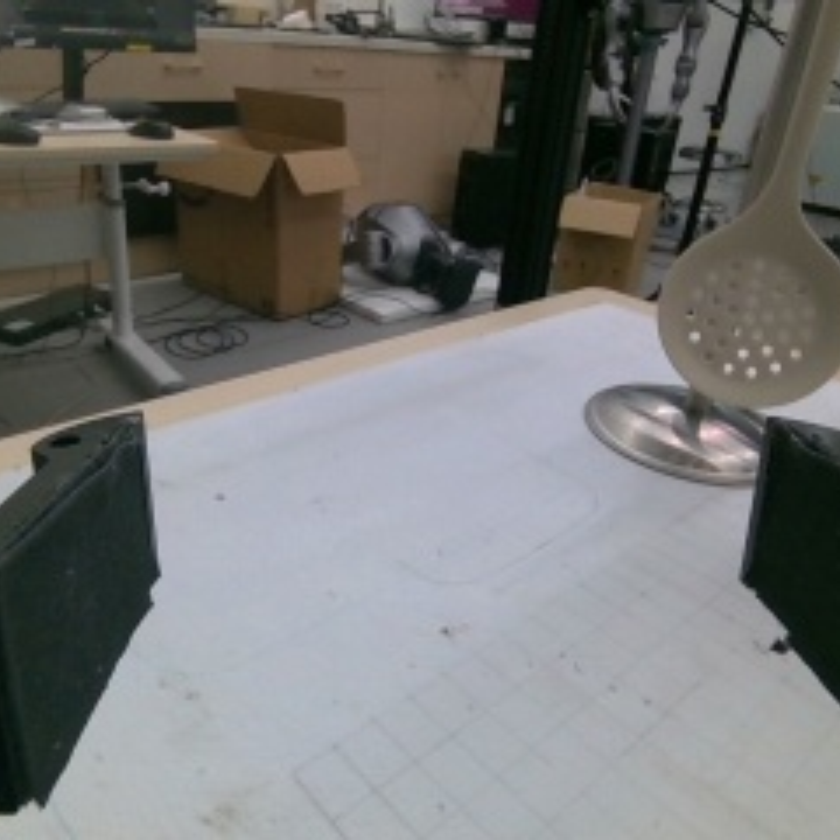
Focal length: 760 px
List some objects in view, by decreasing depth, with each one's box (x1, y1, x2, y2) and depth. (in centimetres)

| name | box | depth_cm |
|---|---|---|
| black computer tower | [581, 116, 679, 192] | 386.4 |
| black computer tower | [452, 150, 518, 248] | 336.7 |
| cardboard box | [550, 182, 662, 298] | 279.4 |
| cardboard box | [158, 88, 360, 318] | 235.8 |

